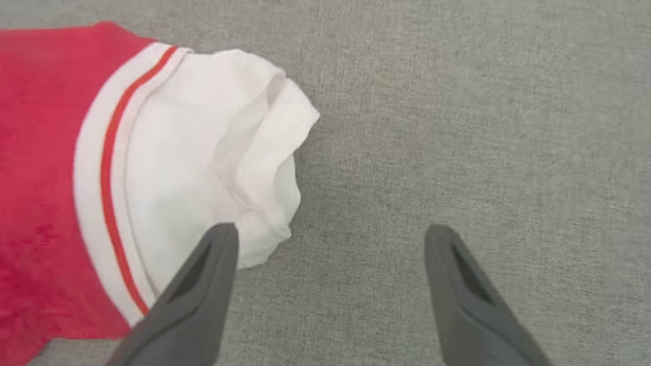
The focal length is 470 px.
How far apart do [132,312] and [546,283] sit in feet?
0.564

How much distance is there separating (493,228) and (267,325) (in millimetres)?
110

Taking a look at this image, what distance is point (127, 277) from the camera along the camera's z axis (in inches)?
6.66

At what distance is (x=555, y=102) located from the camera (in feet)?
0.802

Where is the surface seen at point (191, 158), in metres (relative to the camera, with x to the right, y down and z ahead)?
(-0.047, -0.009, 0.167)

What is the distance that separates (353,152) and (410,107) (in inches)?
1.54

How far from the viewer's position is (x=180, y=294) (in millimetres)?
90

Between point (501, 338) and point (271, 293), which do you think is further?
point (271, 293)

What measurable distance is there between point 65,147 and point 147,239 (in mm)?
44

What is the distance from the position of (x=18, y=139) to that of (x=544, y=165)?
0.226m

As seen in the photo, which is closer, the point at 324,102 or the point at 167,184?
the point at 167,184

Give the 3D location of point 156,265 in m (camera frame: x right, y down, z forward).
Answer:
(-0.060, 0.029, 0.169)

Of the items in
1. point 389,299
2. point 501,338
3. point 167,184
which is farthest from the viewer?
point 389,299

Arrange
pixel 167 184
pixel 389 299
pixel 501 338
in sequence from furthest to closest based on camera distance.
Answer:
pixel 389 299
pixel 167 184
pixel 501 338

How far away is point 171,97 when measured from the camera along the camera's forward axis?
17.4cm

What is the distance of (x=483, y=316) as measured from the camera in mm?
81

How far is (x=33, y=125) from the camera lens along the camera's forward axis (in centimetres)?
16.9

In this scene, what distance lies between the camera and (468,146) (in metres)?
0.232

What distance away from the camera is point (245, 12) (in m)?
0.256

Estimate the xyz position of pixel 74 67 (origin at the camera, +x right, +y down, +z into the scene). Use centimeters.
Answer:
(-9.8, -4.5, 18.1)

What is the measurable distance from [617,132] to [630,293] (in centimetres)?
8.1

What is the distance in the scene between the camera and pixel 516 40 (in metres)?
0.259

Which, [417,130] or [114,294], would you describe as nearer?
[114,294]
